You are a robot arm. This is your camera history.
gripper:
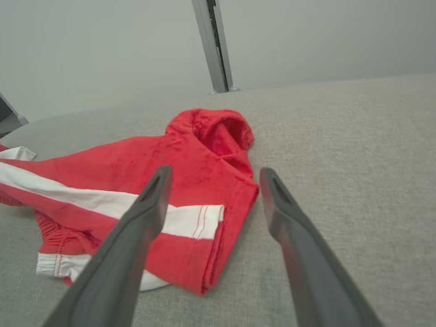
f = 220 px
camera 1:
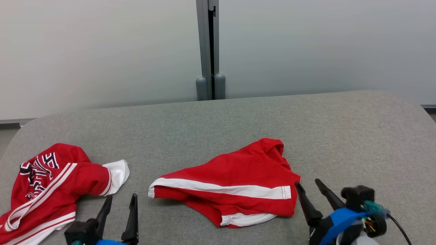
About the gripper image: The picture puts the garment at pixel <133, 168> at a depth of 9 inches.
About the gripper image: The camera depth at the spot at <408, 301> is 5 inches.
